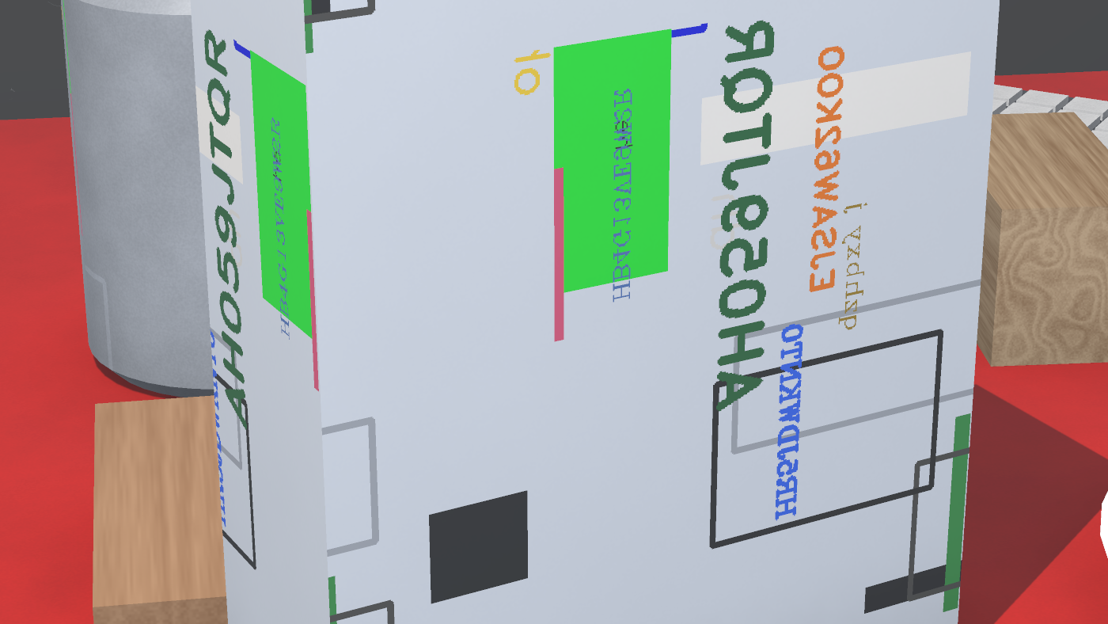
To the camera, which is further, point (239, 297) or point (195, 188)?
point (195, 188)

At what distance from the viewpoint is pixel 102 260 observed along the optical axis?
74.4cm

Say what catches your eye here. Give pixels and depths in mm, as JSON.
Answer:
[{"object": "block", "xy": [157, 514], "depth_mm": 611}]

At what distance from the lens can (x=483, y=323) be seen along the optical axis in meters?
0.503

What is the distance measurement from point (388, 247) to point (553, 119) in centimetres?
4.2

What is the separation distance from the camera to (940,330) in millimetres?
565

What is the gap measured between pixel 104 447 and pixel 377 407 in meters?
0.172

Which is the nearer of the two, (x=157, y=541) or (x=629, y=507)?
(x=629, y=507)

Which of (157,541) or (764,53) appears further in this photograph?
(157,541)

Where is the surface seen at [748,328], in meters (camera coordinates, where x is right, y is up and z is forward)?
(0.042, -0.004, 0.537)

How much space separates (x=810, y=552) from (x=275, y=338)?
141mm

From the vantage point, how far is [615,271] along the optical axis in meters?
0.514

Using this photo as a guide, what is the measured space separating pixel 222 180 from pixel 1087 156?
373 mm

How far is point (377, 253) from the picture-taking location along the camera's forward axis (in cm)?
48.5

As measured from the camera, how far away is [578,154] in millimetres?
500

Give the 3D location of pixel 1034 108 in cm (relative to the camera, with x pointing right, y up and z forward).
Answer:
(18.7, 7.9, 96.3)

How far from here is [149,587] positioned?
0.576 m

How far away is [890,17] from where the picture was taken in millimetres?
528
